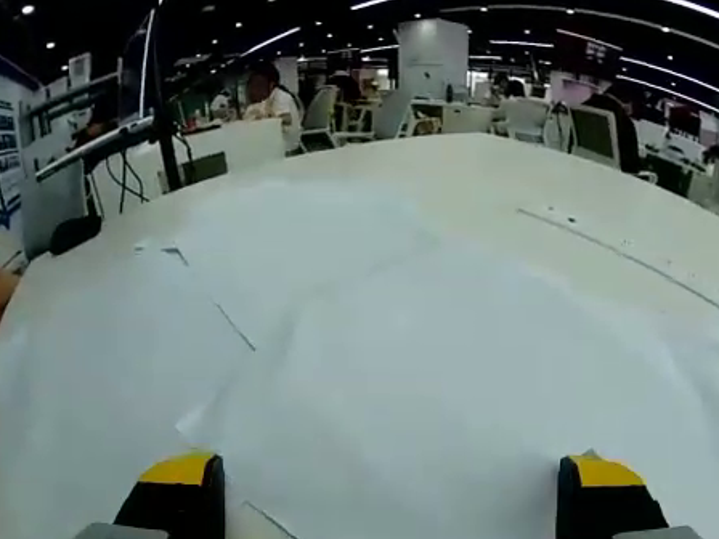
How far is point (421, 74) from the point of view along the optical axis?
4696 mm

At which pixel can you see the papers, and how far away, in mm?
[422, 384], 144 mm

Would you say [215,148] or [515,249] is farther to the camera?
[215,148]

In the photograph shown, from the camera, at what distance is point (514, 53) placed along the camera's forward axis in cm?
439.9

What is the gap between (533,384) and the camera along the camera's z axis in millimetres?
137

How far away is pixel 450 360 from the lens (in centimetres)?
15.6

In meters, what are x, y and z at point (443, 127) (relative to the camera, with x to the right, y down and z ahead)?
(0.834, -1.495, 3.218)

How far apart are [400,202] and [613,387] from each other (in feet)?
0.900

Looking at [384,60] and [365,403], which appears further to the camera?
[384,60]

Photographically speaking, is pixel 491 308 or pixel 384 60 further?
pixel 384 60

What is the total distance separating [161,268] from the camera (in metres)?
0.266

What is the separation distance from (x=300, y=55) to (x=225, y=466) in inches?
231.75

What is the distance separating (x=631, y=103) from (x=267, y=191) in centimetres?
215.5

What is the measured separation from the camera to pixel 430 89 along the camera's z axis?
4.789 m

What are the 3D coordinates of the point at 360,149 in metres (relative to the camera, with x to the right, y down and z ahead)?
(-0.002, -0.242, 0.653)

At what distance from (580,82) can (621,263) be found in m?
2.875

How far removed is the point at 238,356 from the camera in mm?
168

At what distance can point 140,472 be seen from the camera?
0.343 feet
